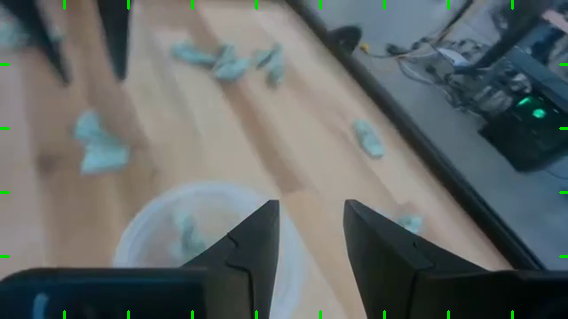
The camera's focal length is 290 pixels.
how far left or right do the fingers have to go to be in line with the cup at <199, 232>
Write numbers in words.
eight centimetres left
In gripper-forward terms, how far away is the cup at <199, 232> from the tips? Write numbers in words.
ten centimetres
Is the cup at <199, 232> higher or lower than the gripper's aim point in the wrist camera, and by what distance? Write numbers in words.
eight centimetres down
